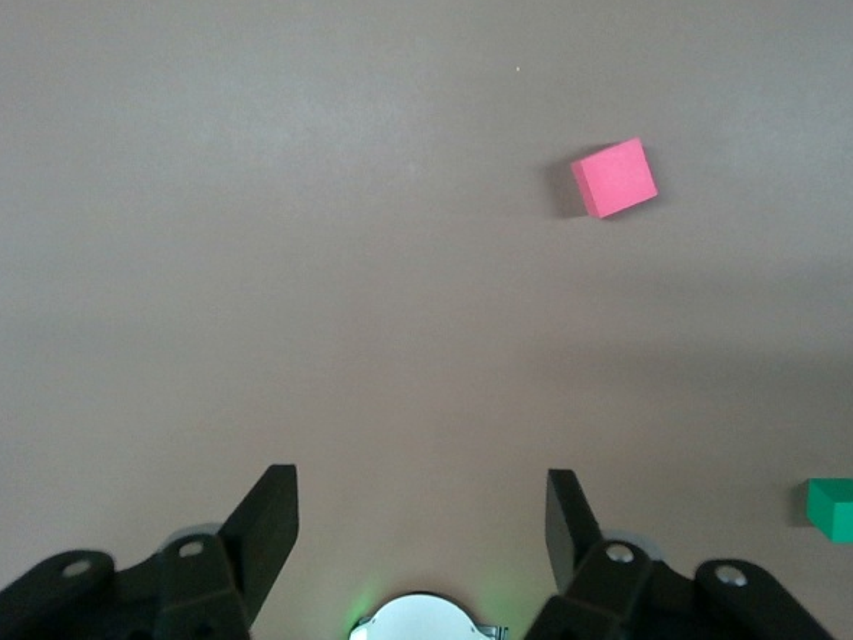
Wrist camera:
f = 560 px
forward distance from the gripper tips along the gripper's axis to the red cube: 39 cm
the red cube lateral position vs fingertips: 16 cm to the right
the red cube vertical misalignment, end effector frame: 15 cm up
